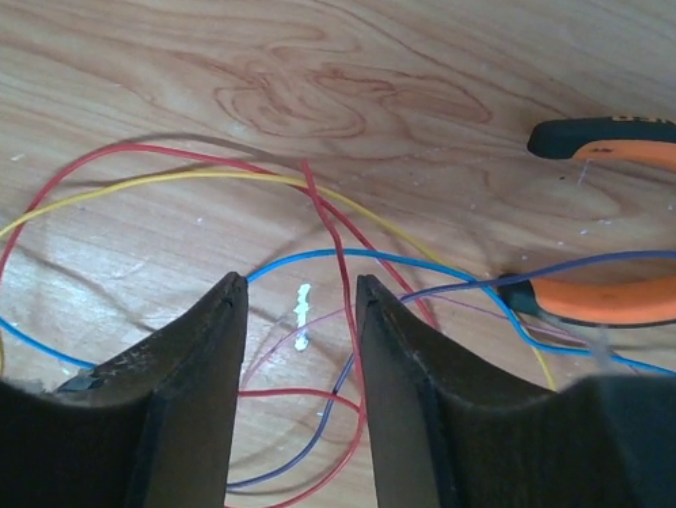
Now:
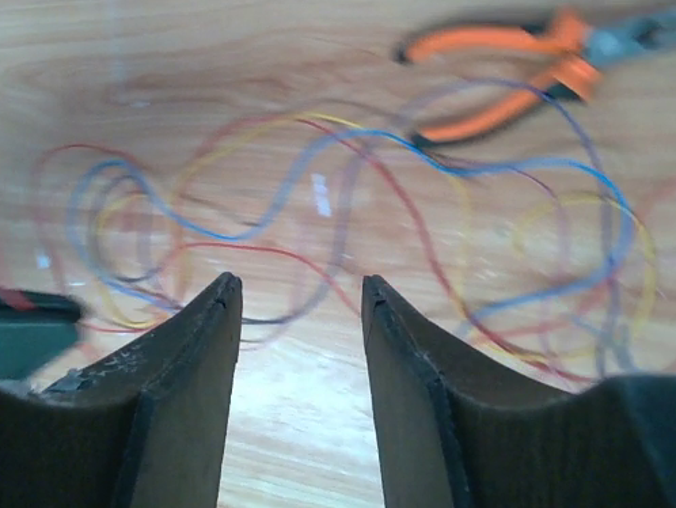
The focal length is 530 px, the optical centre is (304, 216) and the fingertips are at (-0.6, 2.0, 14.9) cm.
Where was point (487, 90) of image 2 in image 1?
[661, 261]
